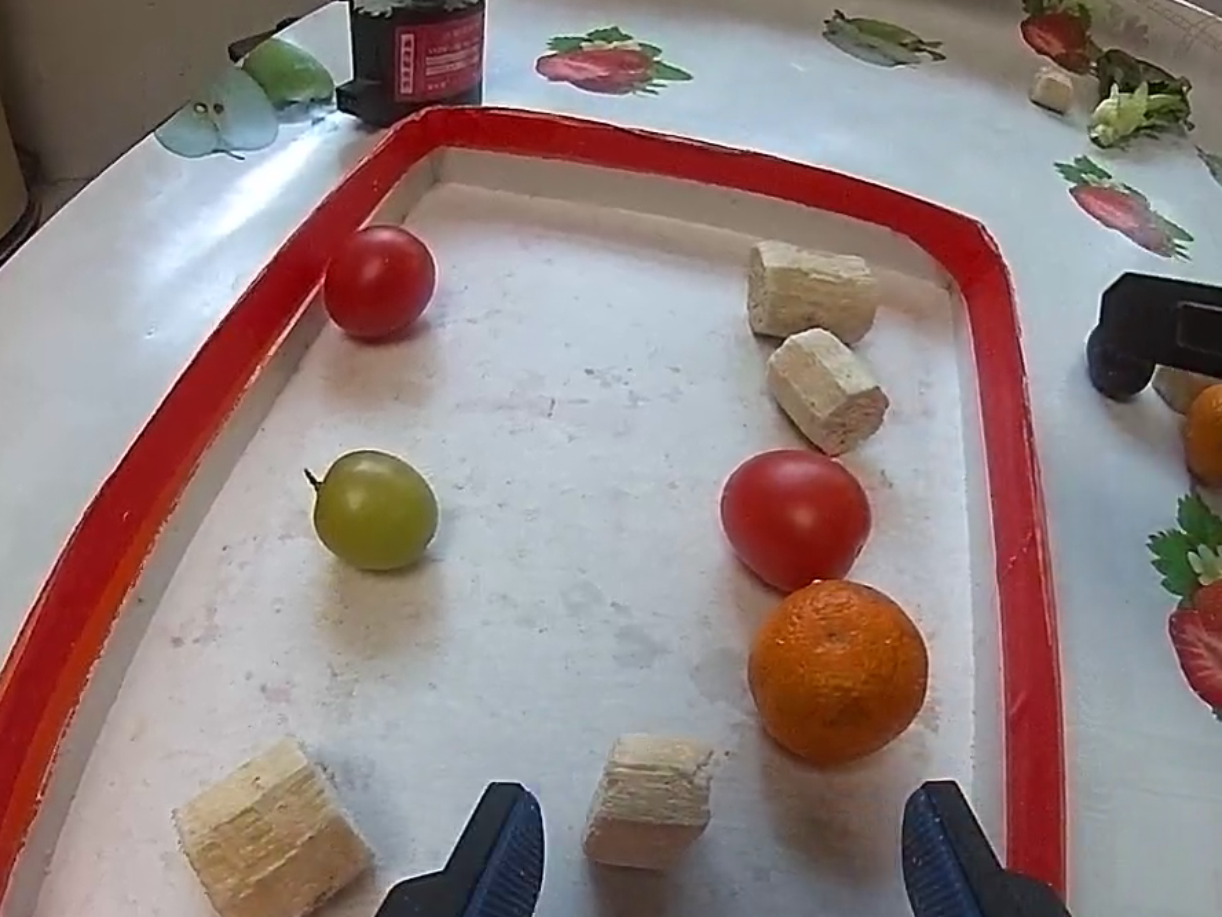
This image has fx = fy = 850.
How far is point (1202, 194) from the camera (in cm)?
42.1
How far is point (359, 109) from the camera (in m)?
0.285
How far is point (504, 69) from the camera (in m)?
0.344
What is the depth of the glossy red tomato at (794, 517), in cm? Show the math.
True size ≈ 3.3 cm
Edges: (726, 538), (867, 495)
Size in the image = √((867 − 726)² + (538 − 495)²) = 147 px
Distance = focal length × true size / size in the image = 850 × 3.3 / 147 = 19.1 cm
